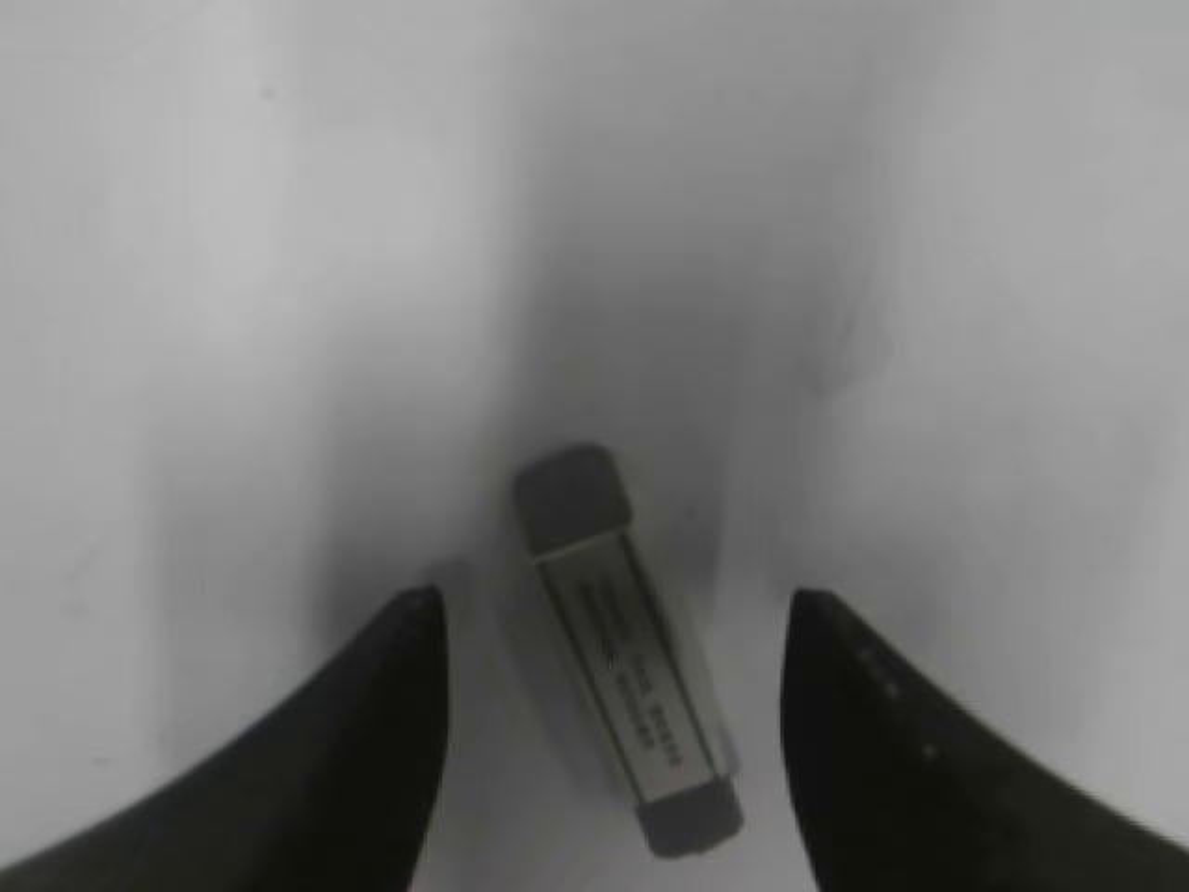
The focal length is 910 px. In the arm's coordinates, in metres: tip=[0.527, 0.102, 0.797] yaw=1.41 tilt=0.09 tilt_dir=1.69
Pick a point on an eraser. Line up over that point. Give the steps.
Eraser: at (625, 651)
Going straight down, the gripper lands at: (606, 630)
Offset right in the image ≈ 0.003 m
Offset up in the image ≈ -0.004 m
Image right, in the arm's axes = (cos(yaw), sin(yaw)) = (cos(1.41), sin(1.41)) = (0.160, 0.987)
Image up, in the arm's axes = (-sin(yaw), cos(yaw)) = (-0.987, 0.160)
Move = offset right × image right + offset up × image up = 0.003 × (0.160, 0.987) + (-0.004) × (-0.987, 0.160) = (0.004, 0.002) m
New position = tip + move = (0.527, 0.102) + (0.004, 0.002) = (0.531, 0.104) m
Distance to move = √(0.004² + 0.002²) = 0.004 m
Already lined up (within 0.02 m)? 0.004 < 0.02, so yes
